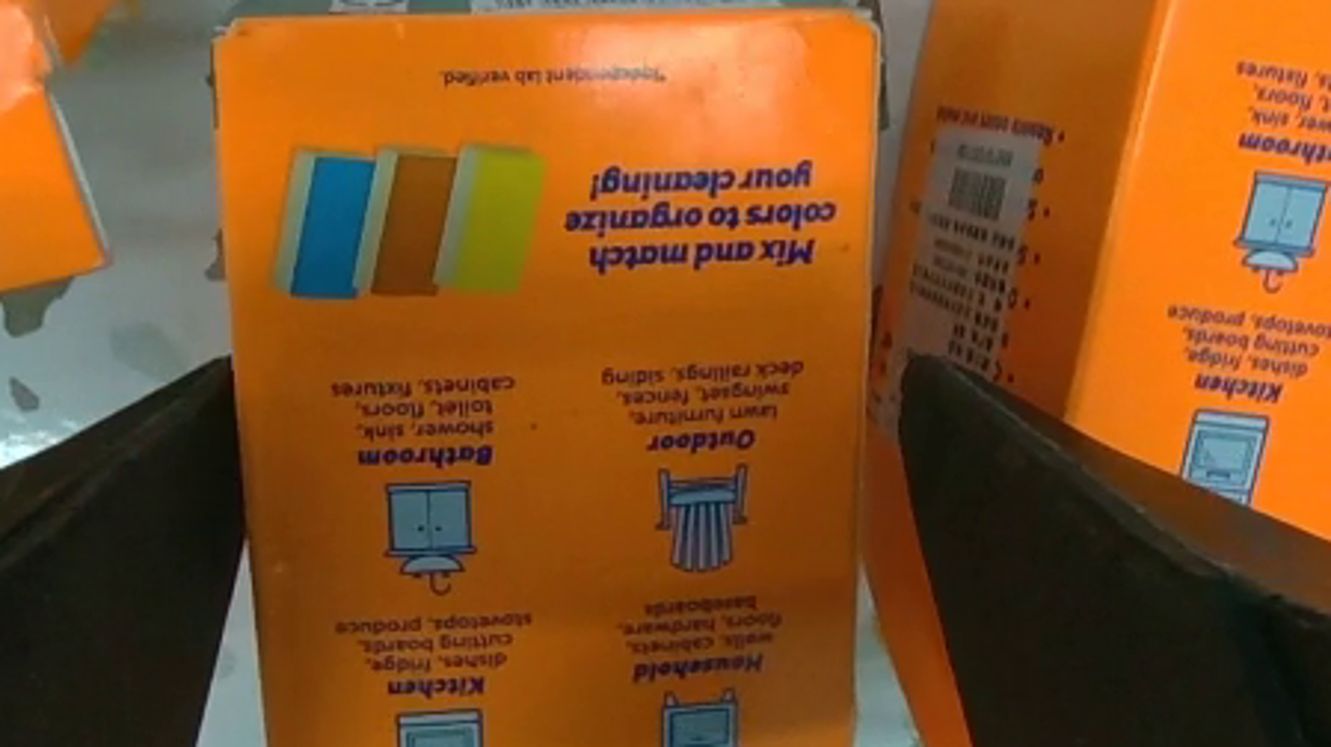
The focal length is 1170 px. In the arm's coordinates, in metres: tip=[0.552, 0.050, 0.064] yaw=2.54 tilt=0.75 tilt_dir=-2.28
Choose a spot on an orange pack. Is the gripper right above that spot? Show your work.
Orange pack: pixel (549, 274)
Where the gripper would land: (578, 386)
Error right in the image ≈ -0.005 m
Error up in the image ≈ 0.018 m
Image right, in the arm's axes = (cos(yaw), sin(yaw)) = (cos(2.54), sin(2.54)) = (-0.824, 0.566)
Image up, in the arm's axes = (-sin(yaw), cos(yaw)) = (-0.566, -0.824)
Move = error right × image right + error up × image up = -0.005 × (-0.824, 0.566) + 0.018 × (-0.566, -0.824) = (-0.006, -0.018) m
New position = tip + move = (0.552, 0.050) + (-0.006, -0.018) = (0.546, 0.032) m
Length of the move = √((-0.006)² + (-0.018)²) = 0.019 m
Lined up (within 0.02 m)? 0.019 < 0.02, so yes
